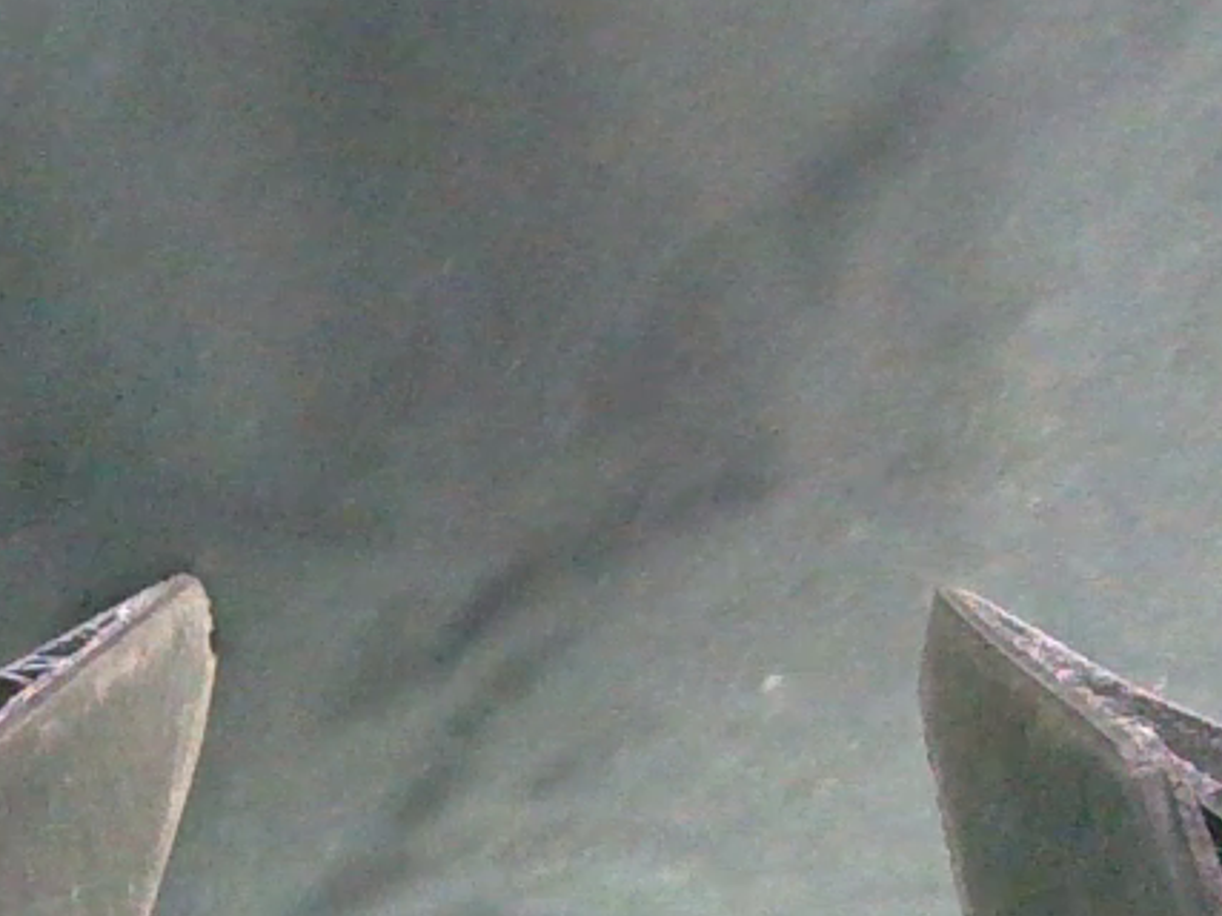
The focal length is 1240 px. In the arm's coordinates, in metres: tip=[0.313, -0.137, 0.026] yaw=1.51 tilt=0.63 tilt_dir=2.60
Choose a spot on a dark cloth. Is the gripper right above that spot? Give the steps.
Dark cloth: at (565, 344)
Going straight down, the gripper lands at: (517, 557)
Error right in the picture ≈ 0.005 m
Error up in the picture ≈ 0.028 m
Picture right, in the arm's axes = (cos(yaw), sin(yaw)) = (cos(1.51), sin(1.51)) = (0.061, 0.998)
Picture up, in the arm's axes = (-sin(yaw), cos(yaw)) = (-0.998, 0.061)
Move = error right × picture right + error up × picture up = 0.005 × (0.061, 0.998) + 0.028 × (-0.998, 0.061) = (-0.028, 0.007) m
Target = tip + move = (0.313, -0.137) + (-0.028, 0.007) = (0.285, -0.130) m
Distance to move = √((-0.028)² + 0.007²) = 0.029 m
Lined up (within 0.02 m)? 0.029 ≥ 0.02, so no
